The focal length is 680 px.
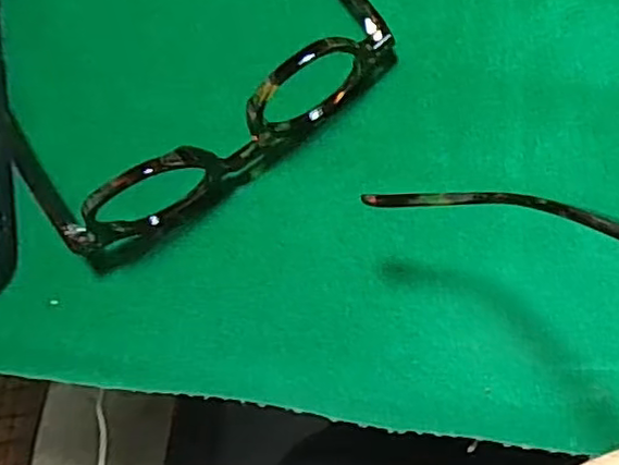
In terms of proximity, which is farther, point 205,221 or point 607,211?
point 205,221

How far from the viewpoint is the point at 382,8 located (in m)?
0.26

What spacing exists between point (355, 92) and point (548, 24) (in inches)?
3.07

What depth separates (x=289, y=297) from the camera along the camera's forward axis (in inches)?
10.36

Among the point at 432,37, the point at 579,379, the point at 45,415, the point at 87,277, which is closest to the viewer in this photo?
the point at 579,379

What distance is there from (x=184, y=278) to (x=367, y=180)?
7.9 centimetres

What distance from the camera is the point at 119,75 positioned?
0.28 metres

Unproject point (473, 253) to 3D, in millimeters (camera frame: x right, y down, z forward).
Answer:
(61, 8, 244)

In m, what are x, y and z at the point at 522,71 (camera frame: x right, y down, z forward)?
(0.080, -0.060, 0.242)

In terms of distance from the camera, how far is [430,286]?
0.815ft

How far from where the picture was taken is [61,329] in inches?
11.25

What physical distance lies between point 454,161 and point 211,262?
100 mm

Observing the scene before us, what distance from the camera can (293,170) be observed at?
266 mm

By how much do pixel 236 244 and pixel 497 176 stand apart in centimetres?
10.3

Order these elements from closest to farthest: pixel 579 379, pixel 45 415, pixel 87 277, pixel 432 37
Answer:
pixel 579 379
pixel 432 37
pixel 87 277
pixel 45 415

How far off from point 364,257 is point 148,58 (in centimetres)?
11.6

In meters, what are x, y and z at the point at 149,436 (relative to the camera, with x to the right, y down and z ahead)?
(-0.188, 0.252, 0.921)

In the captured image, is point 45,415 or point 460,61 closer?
point 460,61

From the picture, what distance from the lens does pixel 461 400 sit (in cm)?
23.7

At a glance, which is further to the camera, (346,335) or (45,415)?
(45,415)

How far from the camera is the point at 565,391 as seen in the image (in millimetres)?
228

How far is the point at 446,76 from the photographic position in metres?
0.25
